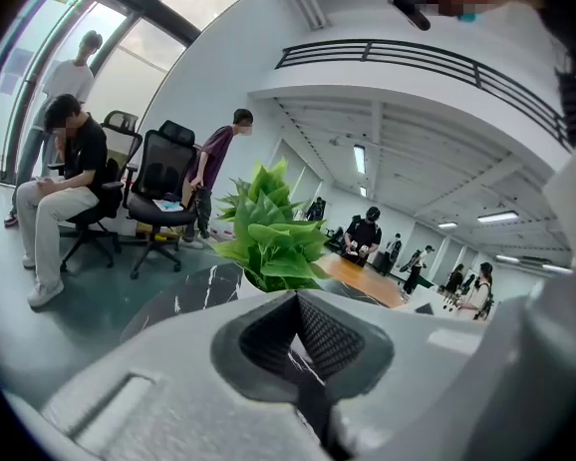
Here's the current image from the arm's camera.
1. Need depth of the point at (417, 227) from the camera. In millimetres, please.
About 4107 mm
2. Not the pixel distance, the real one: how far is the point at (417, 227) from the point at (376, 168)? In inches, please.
About 109.9 in
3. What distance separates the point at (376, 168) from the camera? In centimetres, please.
About 317.6 cm
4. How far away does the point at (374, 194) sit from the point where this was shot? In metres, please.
About 4.638 m
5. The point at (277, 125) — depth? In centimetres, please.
About 274.7 cm
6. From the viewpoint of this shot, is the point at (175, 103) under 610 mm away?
No
